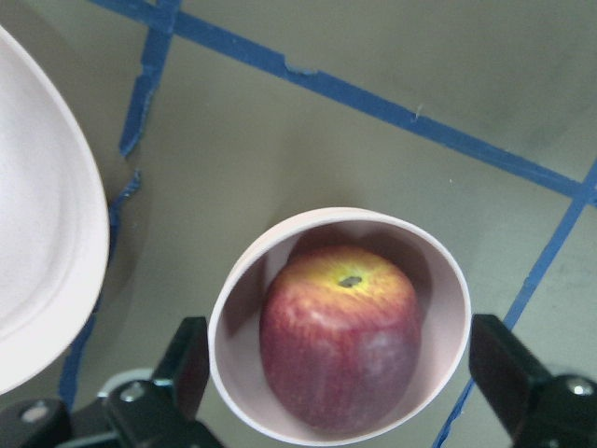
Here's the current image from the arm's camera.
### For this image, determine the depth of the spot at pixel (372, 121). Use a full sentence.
From the lens, the spot at pixel (372, 121) is about 21.8 cm away.

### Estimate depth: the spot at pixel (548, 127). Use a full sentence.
The range from the camera to the spot at pixel (548, 127) is 23.4 cm.

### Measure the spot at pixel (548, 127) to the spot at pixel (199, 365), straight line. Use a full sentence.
The straight-line distance between the spot at pixel (548, 127) and the spot at pixel (199, 365) is 21.4 cm.

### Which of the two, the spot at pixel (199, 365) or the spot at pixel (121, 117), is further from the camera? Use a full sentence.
Of the spot at pixel (199, 365) and the spot at pixel (121, 117), the more remote from the camera is the spot at pixel (121, 117).

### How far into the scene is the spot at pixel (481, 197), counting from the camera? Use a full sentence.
The estimated depth of the spot at pixel (481, 197) from the camera is 24.3 cm.

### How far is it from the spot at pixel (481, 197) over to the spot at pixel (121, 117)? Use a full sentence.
The spot at pixel (481, 197) and the spot at pixel (121, 117) sit about 19.0 cm from each other.

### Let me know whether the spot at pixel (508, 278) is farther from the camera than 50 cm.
No.

